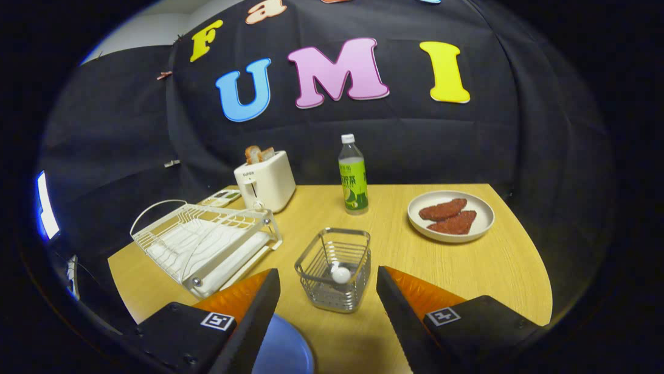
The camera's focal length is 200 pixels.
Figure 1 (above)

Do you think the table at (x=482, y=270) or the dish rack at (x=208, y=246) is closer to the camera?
The nearer one is the table.
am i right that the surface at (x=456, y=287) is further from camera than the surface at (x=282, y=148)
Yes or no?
No.
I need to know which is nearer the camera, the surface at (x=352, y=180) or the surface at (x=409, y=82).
The closer one is the surface at (x=352, y=180).
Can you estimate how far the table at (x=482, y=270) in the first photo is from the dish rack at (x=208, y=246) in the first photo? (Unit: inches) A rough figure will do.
Approximately 22 in.
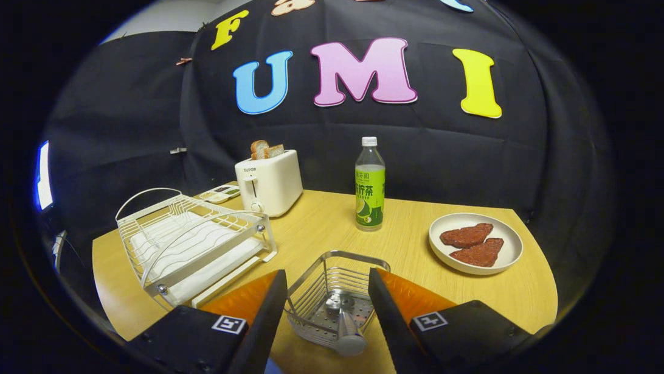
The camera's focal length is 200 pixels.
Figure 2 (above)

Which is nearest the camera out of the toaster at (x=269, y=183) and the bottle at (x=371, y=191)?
The bottle is nearer the lens.
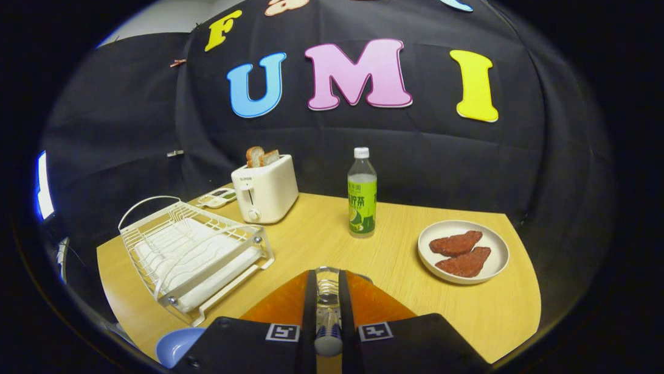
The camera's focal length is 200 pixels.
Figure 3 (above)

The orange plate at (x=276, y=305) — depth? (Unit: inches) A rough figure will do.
It's roughly 3 in from the lens.
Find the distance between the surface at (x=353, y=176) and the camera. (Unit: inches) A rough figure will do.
15 in or so.
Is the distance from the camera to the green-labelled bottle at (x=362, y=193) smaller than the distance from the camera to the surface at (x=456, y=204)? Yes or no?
Yes.
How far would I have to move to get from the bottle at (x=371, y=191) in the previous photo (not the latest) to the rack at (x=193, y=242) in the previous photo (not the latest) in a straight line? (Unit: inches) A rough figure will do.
~16 in
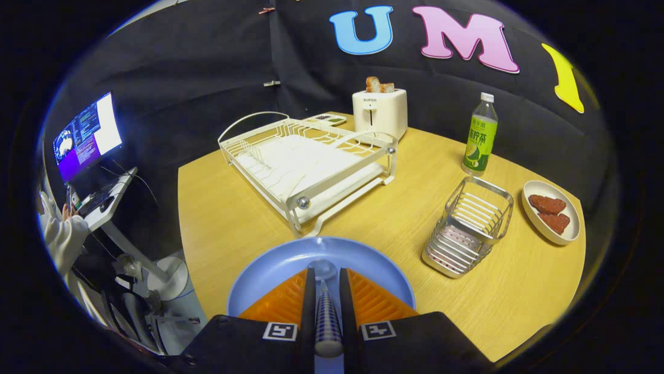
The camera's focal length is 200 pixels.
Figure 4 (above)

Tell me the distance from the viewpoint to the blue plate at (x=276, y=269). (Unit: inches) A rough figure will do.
It's roughly 8 in from the lens.
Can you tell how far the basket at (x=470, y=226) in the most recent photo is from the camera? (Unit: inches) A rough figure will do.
6 in.
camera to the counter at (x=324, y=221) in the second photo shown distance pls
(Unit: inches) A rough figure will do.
It's about 18 in away.
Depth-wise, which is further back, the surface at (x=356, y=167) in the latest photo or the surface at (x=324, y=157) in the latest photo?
I think the surface at (x=324, y=157) in the latest photo.
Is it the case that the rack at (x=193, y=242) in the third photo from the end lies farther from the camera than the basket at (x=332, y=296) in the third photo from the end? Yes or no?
Yes.
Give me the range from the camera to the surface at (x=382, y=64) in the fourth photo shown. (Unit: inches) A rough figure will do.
Depth: 24 in.
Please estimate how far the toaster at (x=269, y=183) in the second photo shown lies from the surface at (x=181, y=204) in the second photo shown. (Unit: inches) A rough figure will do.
About 13 in, straight-line.
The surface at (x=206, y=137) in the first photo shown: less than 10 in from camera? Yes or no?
No.
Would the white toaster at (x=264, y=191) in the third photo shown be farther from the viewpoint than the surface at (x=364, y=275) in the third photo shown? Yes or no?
Yes.
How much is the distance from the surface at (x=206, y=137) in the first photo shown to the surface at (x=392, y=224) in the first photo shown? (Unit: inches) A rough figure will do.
Around 39 in, point to point.
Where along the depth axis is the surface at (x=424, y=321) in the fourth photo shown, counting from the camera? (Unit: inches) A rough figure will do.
2 in from the camera.
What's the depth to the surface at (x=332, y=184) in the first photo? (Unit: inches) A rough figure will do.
That's 31 in.
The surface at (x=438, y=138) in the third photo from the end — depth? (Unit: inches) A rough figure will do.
It's 21 in away.
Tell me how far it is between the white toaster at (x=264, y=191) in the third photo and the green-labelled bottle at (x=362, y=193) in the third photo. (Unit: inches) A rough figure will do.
Approximately 9 in.
